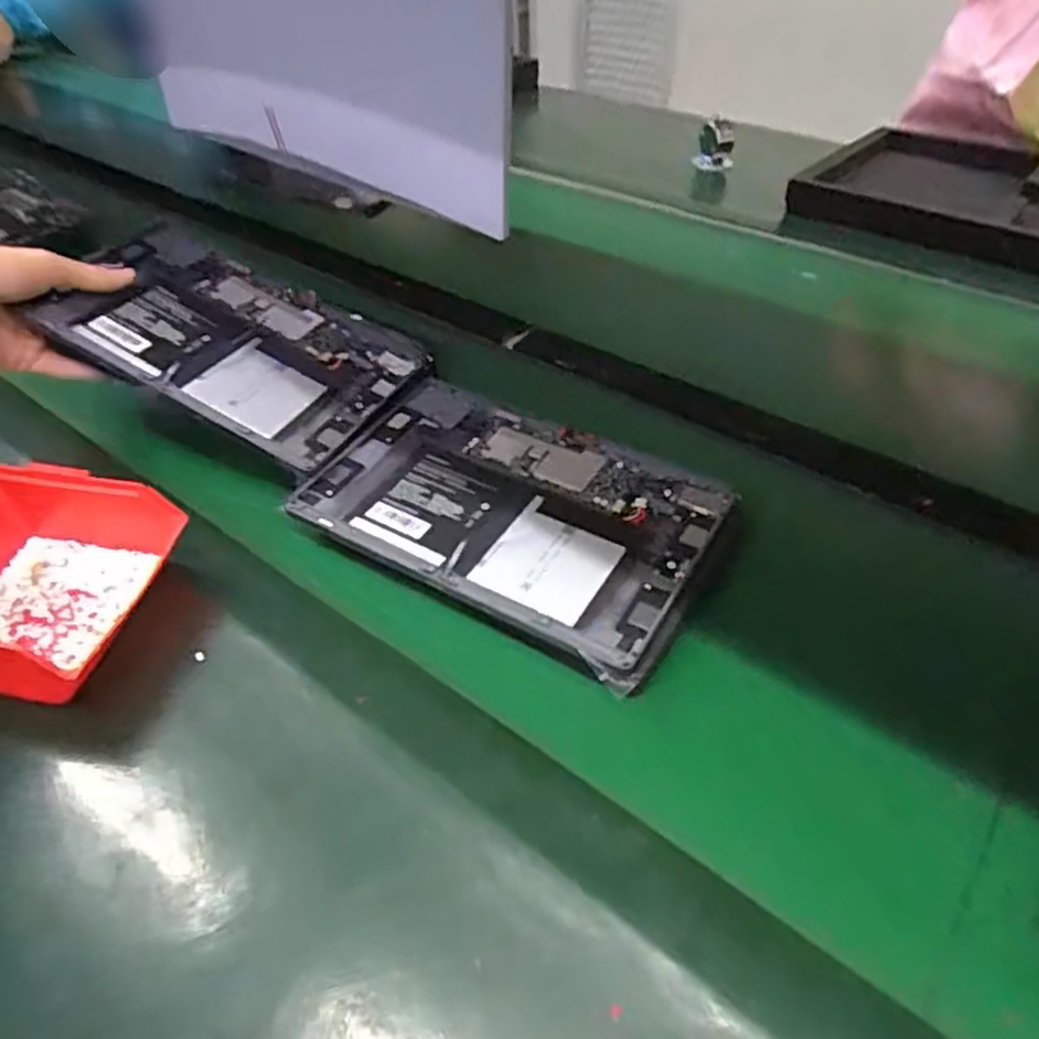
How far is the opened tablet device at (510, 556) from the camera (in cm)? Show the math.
Endpoints: (368, 428), (692, 602)
True size ≈ 24.4 cm
Apparent size = √((692 - 368)² + (602 - 428)²) = 368 px
Focal length ≈ 750 px
Distance = focal length × true size / apparent size = 750 × 24.4 / 368 = 49.7 cm
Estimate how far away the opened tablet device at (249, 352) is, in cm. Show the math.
Endpoints: (23, 309), (428, 369)
True size ≈ 31.7 cm
Apparent size = √((428 - 23)² + (369 - 309)²) = 409 px
Distance = focal length × true size / apparent size = 750 × 31.7 / 409 = 58.1 cm
